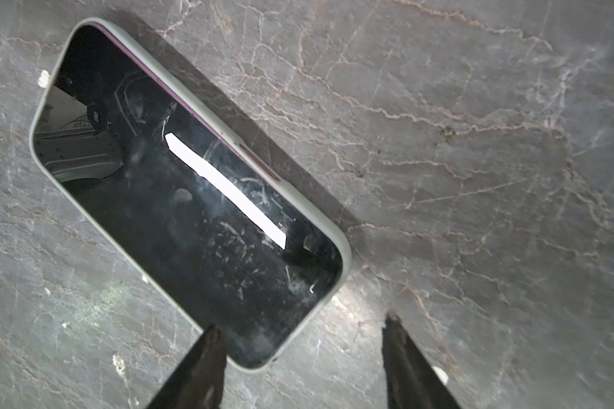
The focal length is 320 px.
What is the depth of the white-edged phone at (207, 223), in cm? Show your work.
True size ≈ 15.0 cm
Opposite edges: (51, 78), (310, 318)
Apparent size = √((310 − 51)² + (318 − 78)²) = 353 px
Depth = focal length × true size ÷ apparent size = 320 × 15.0 ÷ 353 = 13.6 cm
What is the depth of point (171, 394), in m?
0.07
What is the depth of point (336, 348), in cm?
13.5
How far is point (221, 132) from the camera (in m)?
0.13
